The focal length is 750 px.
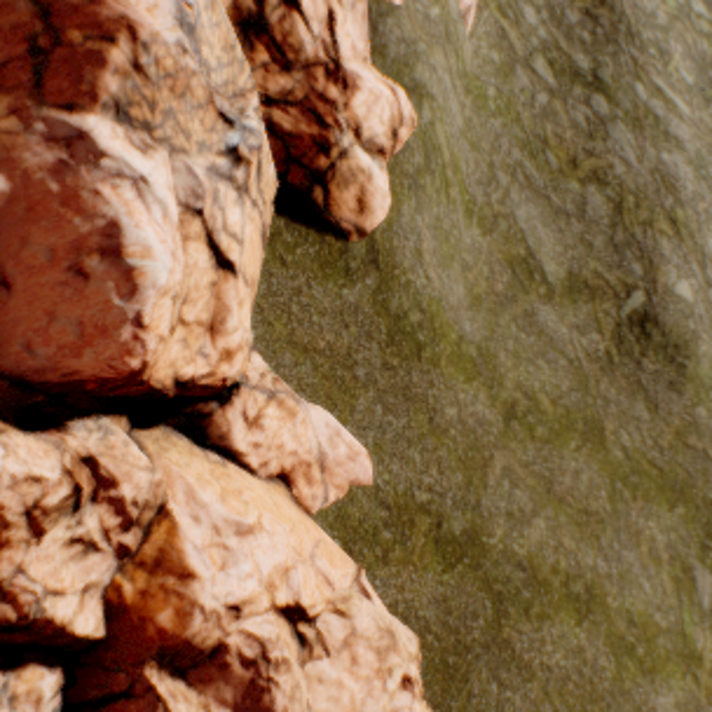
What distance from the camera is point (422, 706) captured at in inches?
435

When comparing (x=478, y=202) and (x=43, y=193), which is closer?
(x=43, y=193)

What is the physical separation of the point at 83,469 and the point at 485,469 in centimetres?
814

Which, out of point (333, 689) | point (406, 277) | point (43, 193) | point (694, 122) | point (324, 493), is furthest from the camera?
point (694, 122)

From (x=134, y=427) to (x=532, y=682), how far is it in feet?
26.6

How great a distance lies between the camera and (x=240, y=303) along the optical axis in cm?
913

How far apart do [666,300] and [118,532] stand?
15156mm

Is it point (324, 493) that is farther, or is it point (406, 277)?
point (406, 277)

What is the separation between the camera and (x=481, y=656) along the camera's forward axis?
479 inches

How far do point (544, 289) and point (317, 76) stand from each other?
7.01 m

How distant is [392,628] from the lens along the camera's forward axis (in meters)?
11.0

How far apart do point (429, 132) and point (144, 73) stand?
315 inches

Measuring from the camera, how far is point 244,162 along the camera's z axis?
8.98m

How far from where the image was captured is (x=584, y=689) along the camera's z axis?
13.1m

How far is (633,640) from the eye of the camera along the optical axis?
14341mm

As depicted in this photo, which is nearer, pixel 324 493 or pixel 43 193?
pixel 43 193

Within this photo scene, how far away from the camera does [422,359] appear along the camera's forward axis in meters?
13.6

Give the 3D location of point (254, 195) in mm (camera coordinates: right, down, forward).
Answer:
(-1346, -2070, 9767)

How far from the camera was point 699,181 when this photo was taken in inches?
871

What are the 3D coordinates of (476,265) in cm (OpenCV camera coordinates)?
(245, -183, 1562)

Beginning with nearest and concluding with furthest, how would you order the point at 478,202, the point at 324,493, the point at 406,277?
the point at 324,493
the point at 406,277
the point at 478,202

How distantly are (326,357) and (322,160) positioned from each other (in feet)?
10.7

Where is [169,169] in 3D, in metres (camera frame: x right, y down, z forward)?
(-2.03, -2.00, 8.09)
